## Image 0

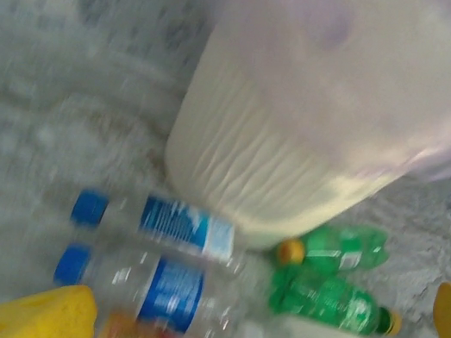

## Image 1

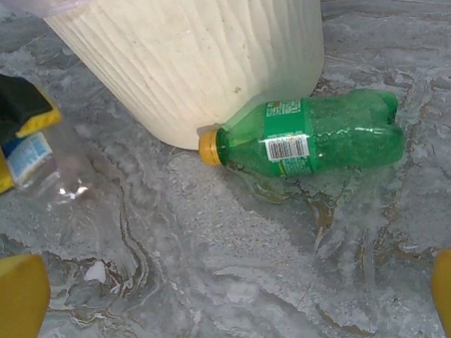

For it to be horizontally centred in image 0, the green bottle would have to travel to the left.
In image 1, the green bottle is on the right.
